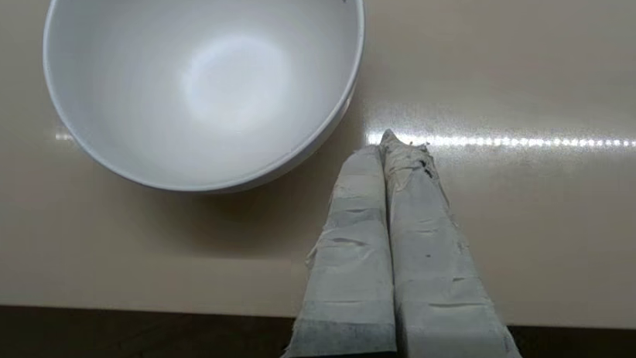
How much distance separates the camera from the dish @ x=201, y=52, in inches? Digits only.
9.0
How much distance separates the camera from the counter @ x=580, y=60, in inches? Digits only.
8.9
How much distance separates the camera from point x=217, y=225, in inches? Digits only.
8.9
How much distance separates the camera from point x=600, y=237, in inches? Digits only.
8.2
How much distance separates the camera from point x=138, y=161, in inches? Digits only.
7.4
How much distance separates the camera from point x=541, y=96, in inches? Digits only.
8.8
